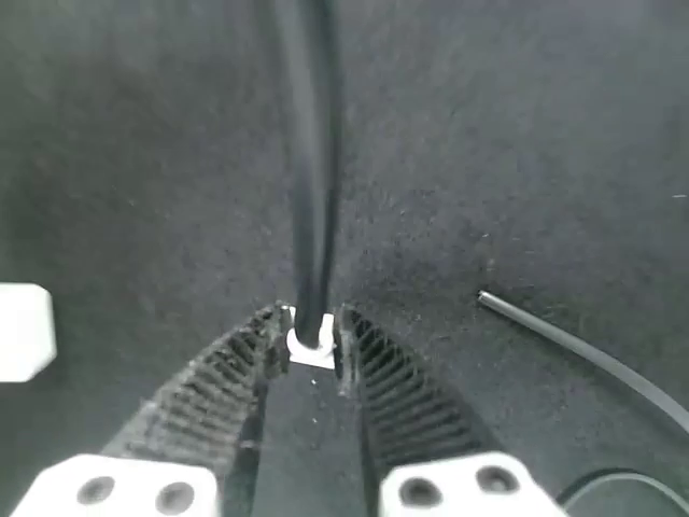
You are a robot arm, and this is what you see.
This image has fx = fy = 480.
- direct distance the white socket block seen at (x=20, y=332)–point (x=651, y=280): 21.8 centimeters
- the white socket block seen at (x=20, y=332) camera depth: 16.5 centimeters
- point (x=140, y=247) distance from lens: 17.0 centimeters
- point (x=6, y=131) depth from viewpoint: 16.3 centimeters
